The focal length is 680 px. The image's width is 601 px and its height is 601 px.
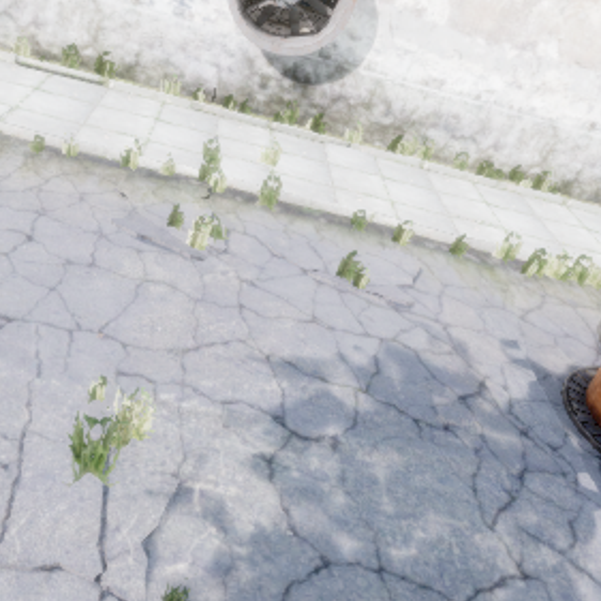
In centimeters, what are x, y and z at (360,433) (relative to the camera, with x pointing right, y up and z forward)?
(51, -113, 620)

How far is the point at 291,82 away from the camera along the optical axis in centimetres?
1258

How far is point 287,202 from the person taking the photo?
9.80 metres

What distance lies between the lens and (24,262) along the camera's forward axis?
267 inches

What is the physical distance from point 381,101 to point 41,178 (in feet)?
23.0

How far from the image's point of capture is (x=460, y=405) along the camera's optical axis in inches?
275

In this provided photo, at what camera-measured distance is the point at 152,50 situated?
12.1 m

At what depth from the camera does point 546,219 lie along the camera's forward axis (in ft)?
41.1

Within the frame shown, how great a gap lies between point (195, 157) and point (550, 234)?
20.4ft

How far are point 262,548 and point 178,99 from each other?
9.04m

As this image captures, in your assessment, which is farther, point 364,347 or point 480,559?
point 364,347

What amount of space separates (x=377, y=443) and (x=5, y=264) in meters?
3.97

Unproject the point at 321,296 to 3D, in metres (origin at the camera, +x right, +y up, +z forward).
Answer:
(0.23, 0.09, 7.95)

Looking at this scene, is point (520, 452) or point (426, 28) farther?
point (426, 28)

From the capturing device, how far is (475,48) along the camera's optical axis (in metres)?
12.4

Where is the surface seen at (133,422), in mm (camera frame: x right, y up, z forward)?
(-1293, -905, 5322)

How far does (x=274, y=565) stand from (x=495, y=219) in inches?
328

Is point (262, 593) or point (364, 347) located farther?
point (364, 347)

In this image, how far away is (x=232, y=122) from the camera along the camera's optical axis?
12.1 m

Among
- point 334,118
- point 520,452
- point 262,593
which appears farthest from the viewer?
point 334,118

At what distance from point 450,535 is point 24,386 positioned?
139 inches

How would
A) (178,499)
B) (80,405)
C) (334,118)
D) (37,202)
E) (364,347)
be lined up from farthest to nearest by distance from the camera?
(334,118) → (37,202) → (364,347) → (80,405) → (178,499)

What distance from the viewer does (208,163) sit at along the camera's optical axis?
30.9ft
